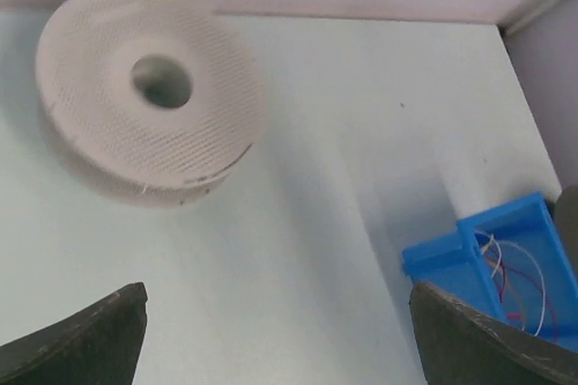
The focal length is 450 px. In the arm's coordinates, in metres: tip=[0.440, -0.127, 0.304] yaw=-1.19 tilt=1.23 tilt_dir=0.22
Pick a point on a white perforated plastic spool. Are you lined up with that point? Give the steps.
White perforated plastic spool: at (149, 89)
Spot straight below the gripper: (148, 349)
Gap right in the image ≈ -0.025 m
Gap up in the image ≈ 0.235 m
Image right, in the arm's axes = (cos(yaw), sin(yaw)) = (cos(-1.19), sin(-1.19)) = (0.372, -0.928)
Image up, in the arm's axes = (-sin(yaw), cos(yaw)) = (0.928, 0.372)
Move = gap right × image right + gap up × image up = -0.025 × (0.372, -0.928) + 0.235 × (0.928, 0.372) = (0.209, 0.111) m
Target = tip + move = (0.440, -0.127) + (0.209, 0.111) = (0.649, -0.016) m
Length of the move = √(0.209² + 0.111²) = 0.237 m
Lined up (within 0.02 m)? 0.237 ≥ 0.02, so no
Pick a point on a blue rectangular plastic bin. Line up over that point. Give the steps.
Blue rectangular plastic bin: at (450, 261)
Spot straight below the gripper: (148, 349)
Gap right in the image ≈ 0.306 m
Gap up in the image ≈ 0.098 m
Image right, in the arm's axes = (cos(yaw), sin(yaw)) = (cos(-1.19), sin(-1.19)) = (0.372, -0.928)
Image up, in the arm's axes = (-sin(yaw), cos(yaw)) = (0.928, 0.372)
Move = gap right × image right + gap up × image up = 0.306 × (0.372, -0.928) + 0.098 × (0.928, 0.372) = (0.205, -0.248) m
Target = tip + move = (0.440, -0.127) + (0.205, -0.248) = (0.645, -0.375) m
Length of the move = √(0.205² + (-0.248)²) = 0.322 m
Lined up before moving (within 0.02 m)? 0.322 ≥ 0.02, so no
